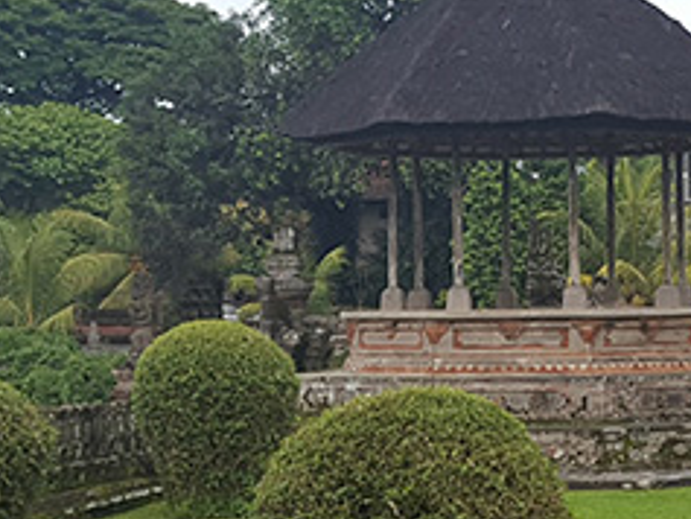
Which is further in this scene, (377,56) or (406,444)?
(377,56)

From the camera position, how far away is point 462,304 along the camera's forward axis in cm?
1827

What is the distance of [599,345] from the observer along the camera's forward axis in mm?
17570

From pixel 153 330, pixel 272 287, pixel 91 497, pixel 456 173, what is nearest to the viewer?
pixel 91 497

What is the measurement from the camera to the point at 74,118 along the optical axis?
4857 cm

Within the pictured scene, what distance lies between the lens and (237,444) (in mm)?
14145

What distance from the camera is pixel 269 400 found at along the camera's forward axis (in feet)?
46.6

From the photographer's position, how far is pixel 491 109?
56.1 feet

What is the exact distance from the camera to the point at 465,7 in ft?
61.4

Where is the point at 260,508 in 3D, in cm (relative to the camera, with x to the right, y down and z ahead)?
(-26, 78, 629)

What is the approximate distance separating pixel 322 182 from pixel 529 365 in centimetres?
1626

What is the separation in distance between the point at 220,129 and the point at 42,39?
2245cm

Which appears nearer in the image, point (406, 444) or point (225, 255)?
point (406, 444)

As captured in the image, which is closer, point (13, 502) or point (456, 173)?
point (13, 502)

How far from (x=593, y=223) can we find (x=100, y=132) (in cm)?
2094

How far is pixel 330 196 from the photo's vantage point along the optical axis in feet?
112

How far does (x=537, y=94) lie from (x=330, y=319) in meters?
7.54

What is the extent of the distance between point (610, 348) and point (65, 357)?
1141 centimetres

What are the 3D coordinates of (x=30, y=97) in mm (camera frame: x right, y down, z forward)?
(-8347, -4400, 55104)

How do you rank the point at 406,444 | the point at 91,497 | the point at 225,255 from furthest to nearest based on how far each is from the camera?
the point at 225,255, the point at 91,497, the point at 406,444

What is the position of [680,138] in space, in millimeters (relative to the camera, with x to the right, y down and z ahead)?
(3096, -1129, 17893)

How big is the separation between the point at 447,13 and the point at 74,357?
414 inches

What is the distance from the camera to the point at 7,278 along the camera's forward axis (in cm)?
3579
